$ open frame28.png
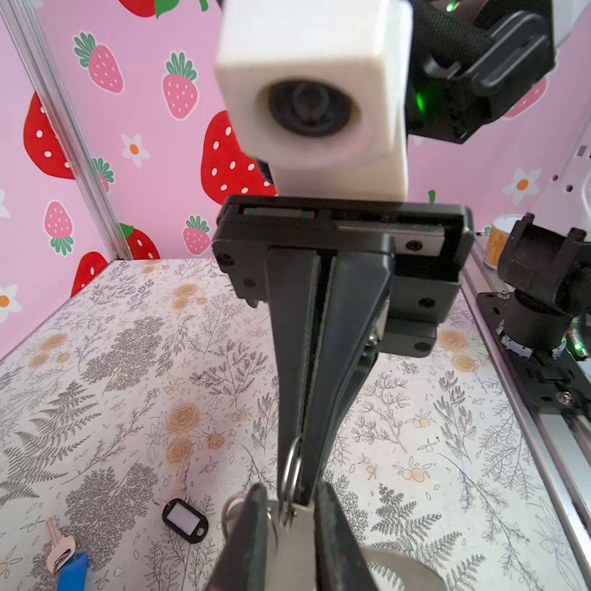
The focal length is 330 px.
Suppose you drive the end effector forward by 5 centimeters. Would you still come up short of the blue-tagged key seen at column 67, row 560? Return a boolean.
true
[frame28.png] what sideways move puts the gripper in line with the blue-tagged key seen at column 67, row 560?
left 19.4 centimeters
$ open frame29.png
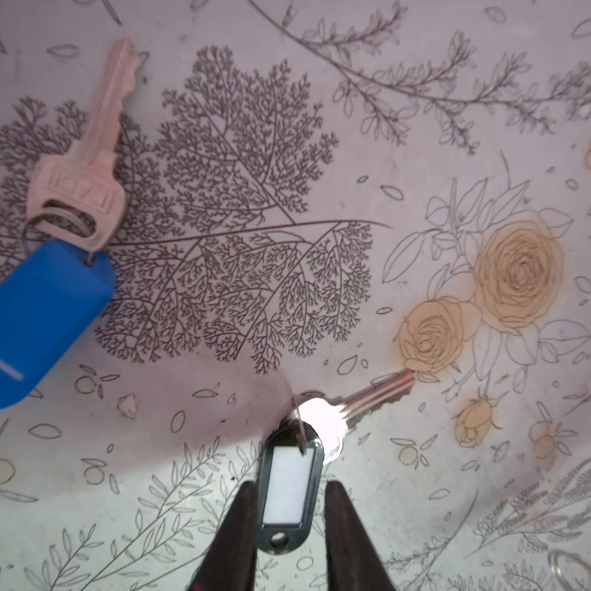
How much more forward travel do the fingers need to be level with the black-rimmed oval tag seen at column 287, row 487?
1.8 centimeters
